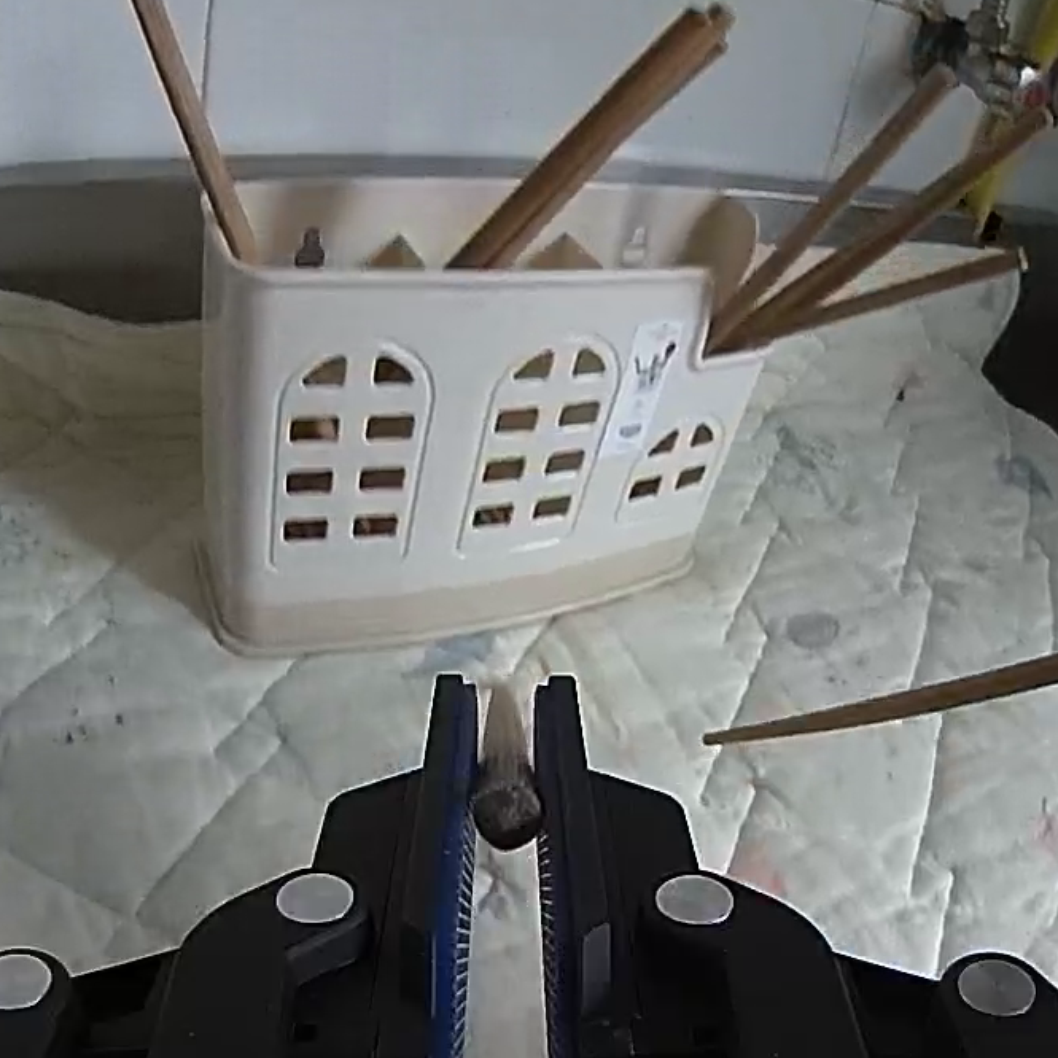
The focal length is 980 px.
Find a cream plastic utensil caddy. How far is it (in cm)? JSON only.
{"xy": [425, 452], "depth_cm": 29.3}
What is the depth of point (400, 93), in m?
0.400
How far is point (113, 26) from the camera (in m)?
0.335
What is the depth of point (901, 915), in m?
0.272
